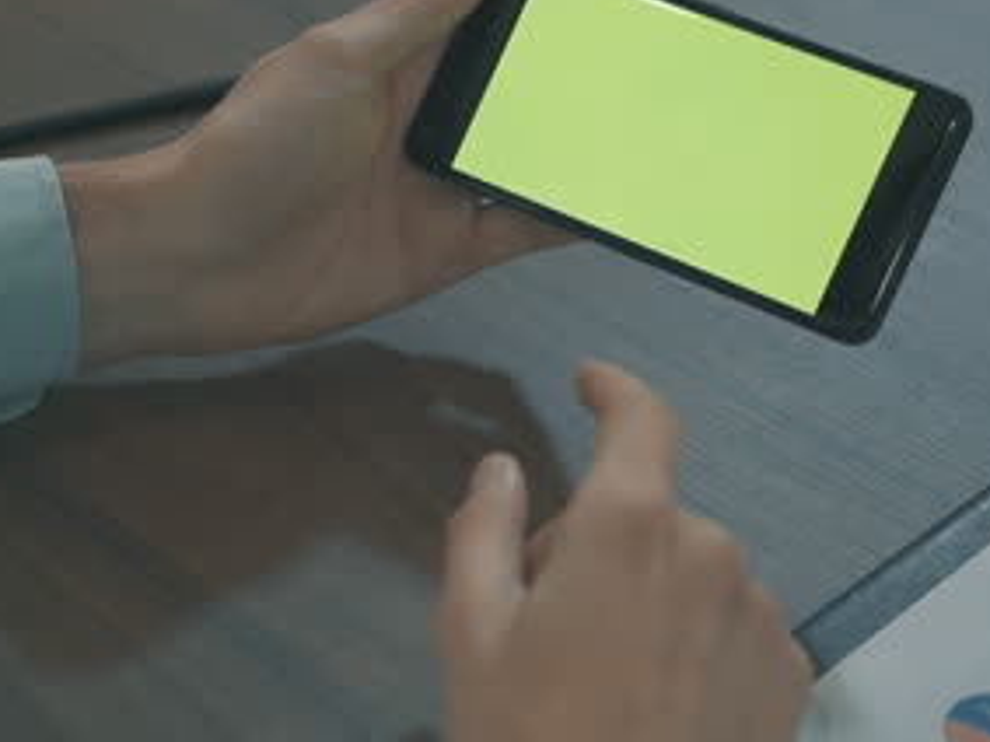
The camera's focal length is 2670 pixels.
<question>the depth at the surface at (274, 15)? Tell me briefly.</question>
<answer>Along the camera's viewing axis, the surface at (274, 15) is 90.6 cm out.</answer>
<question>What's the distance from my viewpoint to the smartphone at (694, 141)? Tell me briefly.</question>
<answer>Measured from the camera, the smartphone at (694, 141) is 80.8 cm away.</answer>
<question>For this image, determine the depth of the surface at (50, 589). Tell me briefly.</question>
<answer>In this image, the depth of the surface at (50, 589) is roughly 76.4 cm.</answer>
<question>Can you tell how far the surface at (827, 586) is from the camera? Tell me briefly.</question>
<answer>From the lens, the surface at (827, 586) is about 77.3 cm away.</answer>
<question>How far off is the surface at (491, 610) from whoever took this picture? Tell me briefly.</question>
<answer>From the lens, the surface at (491, 610) is about 70.2 cm away.</answer>
